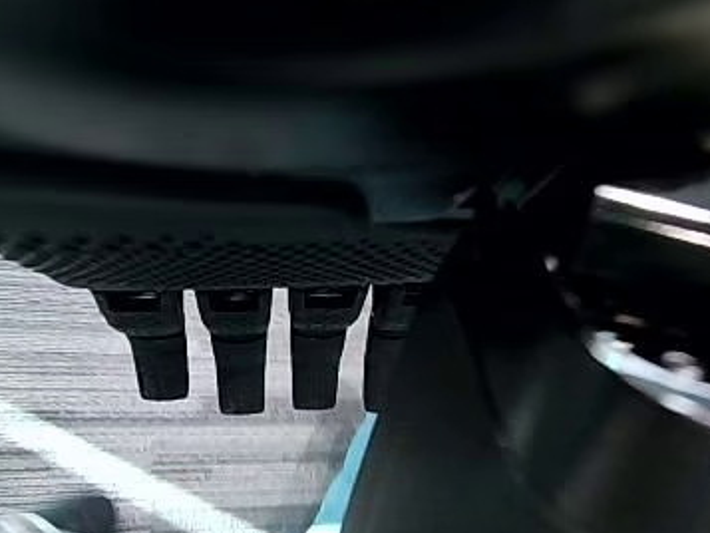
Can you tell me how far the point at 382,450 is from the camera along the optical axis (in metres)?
0.070

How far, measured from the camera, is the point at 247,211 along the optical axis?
0.063m

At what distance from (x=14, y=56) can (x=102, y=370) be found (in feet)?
1.893

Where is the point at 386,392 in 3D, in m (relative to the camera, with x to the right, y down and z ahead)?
(0.004, 0.015, 0.071)

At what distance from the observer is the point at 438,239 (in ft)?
0.237

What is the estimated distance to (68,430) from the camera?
21.03 inches

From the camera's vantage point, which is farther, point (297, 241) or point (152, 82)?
point (297, 241)

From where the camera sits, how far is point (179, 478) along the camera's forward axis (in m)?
0.553

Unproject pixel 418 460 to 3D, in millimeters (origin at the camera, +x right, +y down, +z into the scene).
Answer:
(7, 21, 63)

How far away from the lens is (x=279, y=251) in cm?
7.4

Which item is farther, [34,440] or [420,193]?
[34,440]

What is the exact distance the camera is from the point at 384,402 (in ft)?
0.235

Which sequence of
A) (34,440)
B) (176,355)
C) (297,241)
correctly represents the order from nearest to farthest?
(297,241) < (176,355) < (34,440)

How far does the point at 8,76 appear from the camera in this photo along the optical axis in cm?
4.9

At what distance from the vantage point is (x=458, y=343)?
0.062 meters

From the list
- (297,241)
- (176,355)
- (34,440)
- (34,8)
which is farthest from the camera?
(34,440)

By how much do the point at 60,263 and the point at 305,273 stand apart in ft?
0.105

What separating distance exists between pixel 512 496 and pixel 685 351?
1.9 cm

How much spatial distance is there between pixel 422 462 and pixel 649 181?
1.34 inches

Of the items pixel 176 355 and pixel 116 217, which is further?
pixel 176 355

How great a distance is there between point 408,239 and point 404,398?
0.019 m

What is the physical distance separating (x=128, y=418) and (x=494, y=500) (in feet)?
1.858

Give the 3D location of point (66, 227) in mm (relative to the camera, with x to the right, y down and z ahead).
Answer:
(-31, -4, 63)
